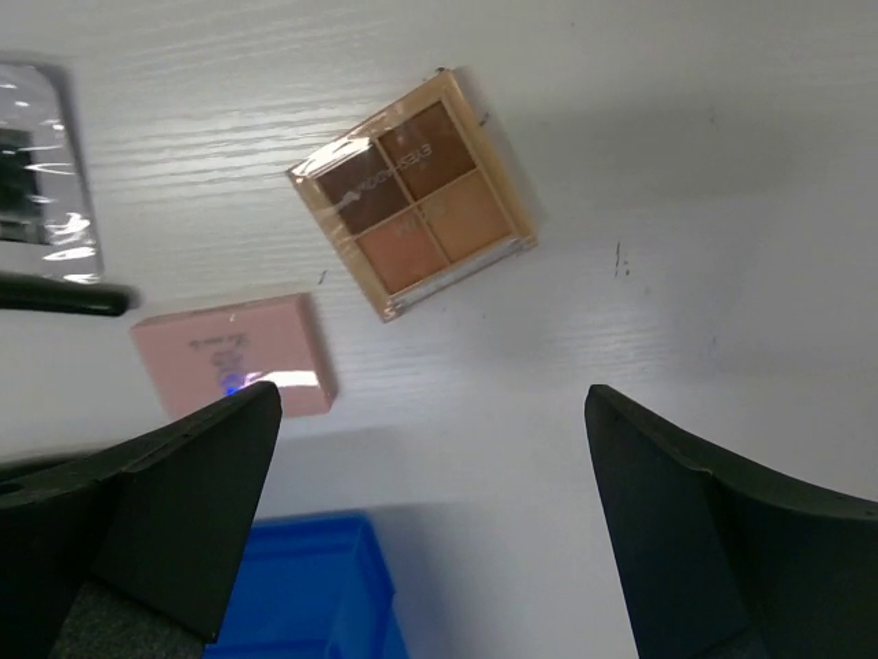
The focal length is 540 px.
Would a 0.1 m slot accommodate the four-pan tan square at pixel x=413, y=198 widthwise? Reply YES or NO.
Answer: YES
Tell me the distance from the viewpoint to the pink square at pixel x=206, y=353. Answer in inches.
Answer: 8.8 in
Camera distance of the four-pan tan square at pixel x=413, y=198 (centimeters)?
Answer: 19.5 cm
